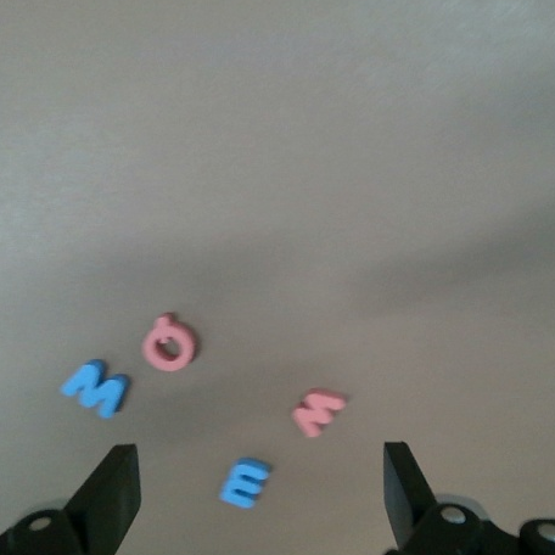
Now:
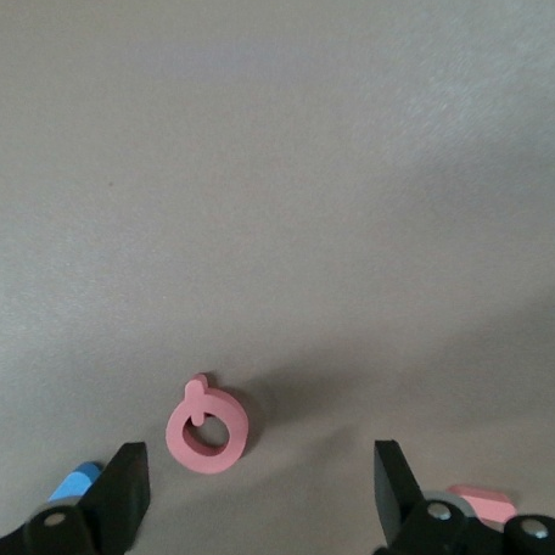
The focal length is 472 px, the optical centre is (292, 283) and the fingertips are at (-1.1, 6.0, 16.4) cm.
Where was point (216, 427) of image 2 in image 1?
[175, 344]
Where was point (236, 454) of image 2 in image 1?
[187, 361]
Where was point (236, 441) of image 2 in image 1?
[188, 354]
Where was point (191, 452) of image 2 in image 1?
[156, 357]
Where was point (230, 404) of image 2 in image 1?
[186, 333]
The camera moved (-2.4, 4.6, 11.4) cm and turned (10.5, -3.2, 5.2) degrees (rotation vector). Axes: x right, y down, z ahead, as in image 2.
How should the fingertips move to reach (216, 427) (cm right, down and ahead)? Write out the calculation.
Match in image 1: (175, 344)
Lens distortion: small, but the shift is too small to rely on once the turn is undone
Depth by eye ≈ 19.2 cm
Right of the camera = (x - centre x) * depth / focal length = (216 - 292) * 19.2 / 472 = -3.1 cm
Down from the camera = (y - centre y) * depth / focal length = (427 - 283) * 19.2 / 472 = 5.9 cm
Offset = (right, down, depth) - fingertips = (-3.1, 5.9, 19.2) - (-1.1, 6.0, 16.4) = (-2.0, -0.1, 2.8) cm
Between the fingers? no
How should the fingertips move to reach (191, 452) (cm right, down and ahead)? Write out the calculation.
Match in image 1: (156, 357)
Lens distortion: small
Corrected for the turn = (156, 357) rotated by (-10.5, 3.2, -5.2) degrees = (190, 459)
Parallax in y = 459 - 452 = 7 px, too small to triangulate
Depth by eye ≈ 18.6 cm
Right of the camera = (x - centre x) * depth / focal length = (191 - 292) * 18.6 / 472 = -4.0 cm
Down from the camera = (y - centre y) * depth / focal length = (452 - 283) * 18.6 / 472 = 6.7 cm
Offset = (right, down, depth) - fingertips = (-4.0, 6.7, 18.6) - (-1.1, 6.0, 16.4) = (-2.9, 0.7, 2.2) cm
Between the fingers? no
